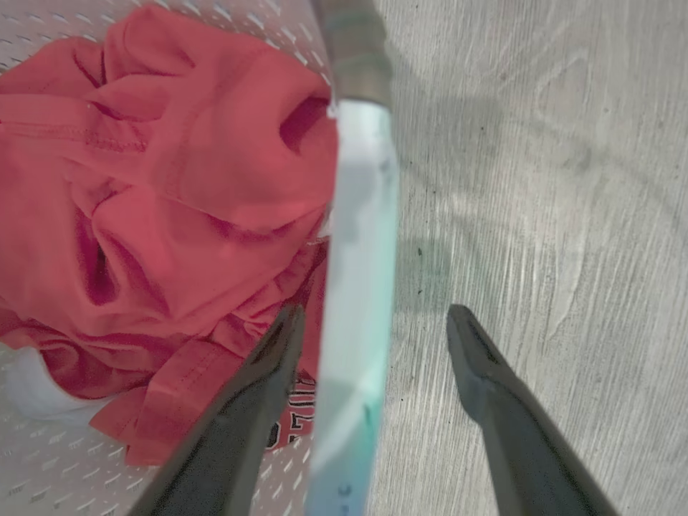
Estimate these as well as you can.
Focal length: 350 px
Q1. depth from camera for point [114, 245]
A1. 0.169 m.

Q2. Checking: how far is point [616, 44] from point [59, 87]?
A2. 0.268 m.

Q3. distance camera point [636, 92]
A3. 0.169 m.

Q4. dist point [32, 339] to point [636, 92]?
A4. 0.345 m.

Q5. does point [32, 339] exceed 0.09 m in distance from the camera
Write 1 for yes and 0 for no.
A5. 1

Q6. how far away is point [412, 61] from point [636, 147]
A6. 0.128 m.

